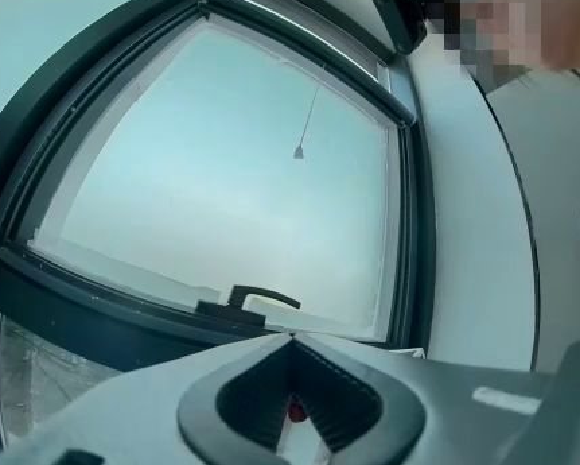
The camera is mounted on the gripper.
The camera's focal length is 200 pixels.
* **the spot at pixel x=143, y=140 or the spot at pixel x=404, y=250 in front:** The spot at pixel x=143, y=140
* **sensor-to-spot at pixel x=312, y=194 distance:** 479 mm
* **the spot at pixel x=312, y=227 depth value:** 462 mm
